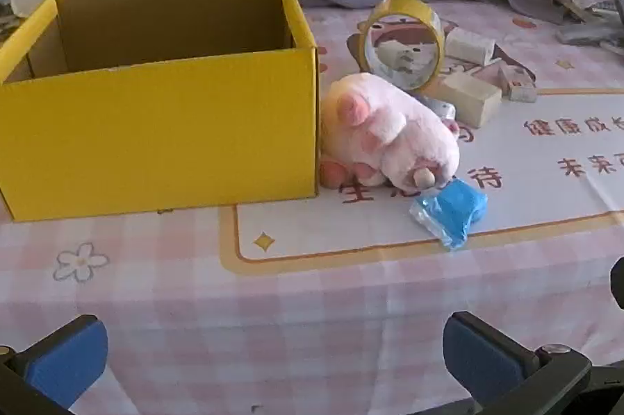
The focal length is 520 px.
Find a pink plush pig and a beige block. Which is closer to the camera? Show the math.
Pink plush pig: at (387, 134), depth ≈ 34.5 cm
Beige block: at (470, 100), depth ≈ 44.4 cm
Compare the depths: 34.5 < 44.4
Answer: pink plush pig
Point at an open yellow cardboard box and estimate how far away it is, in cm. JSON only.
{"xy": [144, 110], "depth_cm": 32.1}
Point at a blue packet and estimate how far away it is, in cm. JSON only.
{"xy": [449, 211], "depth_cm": 33.9}
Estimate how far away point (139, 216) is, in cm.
37.4
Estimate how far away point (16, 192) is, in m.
0.35
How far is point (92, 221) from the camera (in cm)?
37.0
